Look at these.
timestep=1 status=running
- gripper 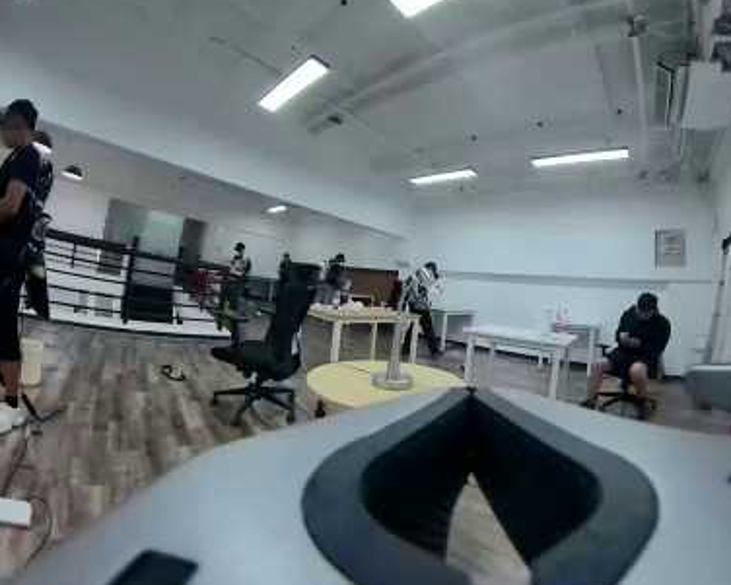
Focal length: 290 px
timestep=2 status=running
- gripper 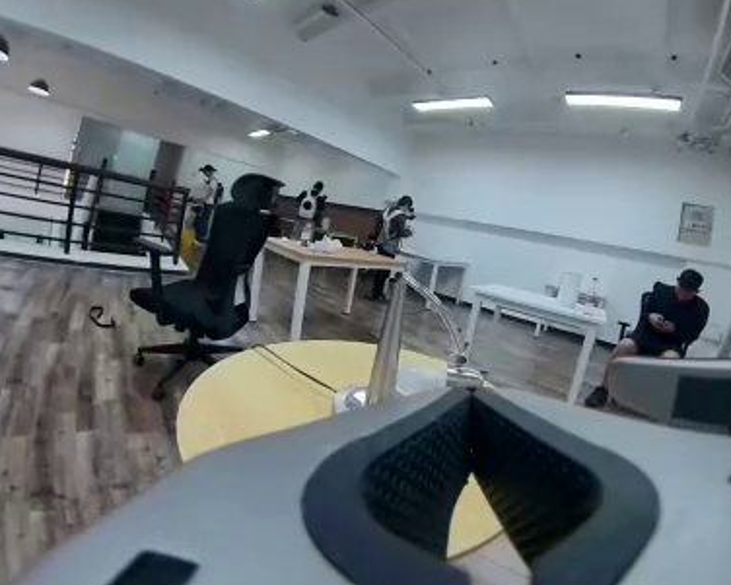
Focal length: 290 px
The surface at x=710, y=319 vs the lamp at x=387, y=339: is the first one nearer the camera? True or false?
False.

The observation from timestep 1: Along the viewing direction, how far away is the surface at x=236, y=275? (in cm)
About 646 cm.

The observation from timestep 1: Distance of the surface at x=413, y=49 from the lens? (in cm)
Depth: 256 cm.

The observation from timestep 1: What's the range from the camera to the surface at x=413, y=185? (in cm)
Roughly 593 cm from the viewpoint.

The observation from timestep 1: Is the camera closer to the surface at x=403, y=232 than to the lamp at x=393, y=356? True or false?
False.

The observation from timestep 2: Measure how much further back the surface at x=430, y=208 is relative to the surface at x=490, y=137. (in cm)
By about 95 cm.

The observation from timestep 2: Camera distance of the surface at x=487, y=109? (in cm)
368 cm.

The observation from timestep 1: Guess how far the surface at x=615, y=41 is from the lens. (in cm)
Estimated at 137 cm.

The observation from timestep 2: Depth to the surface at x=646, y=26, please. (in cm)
111 cm from the camera.

